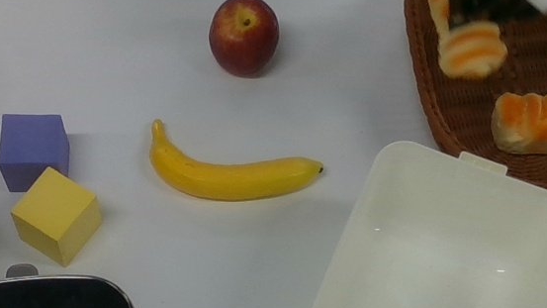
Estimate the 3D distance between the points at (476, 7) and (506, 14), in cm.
3.3
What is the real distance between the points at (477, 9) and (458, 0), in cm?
3.0
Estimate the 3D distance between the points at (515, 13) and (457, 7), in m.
0.06
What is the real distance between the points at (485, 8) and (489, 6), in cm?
0.4
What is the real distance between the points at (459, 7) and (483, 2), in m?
0.02
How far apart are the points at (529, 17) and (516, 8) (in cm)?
3.8
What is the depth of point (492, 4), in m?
0.83
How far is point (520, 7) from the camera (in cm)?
84.3
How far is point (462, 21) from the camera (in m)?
0.89
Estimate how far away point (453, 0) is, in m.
0.83
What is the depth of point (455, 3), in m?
0.84
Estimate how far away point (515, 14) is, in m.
0.85
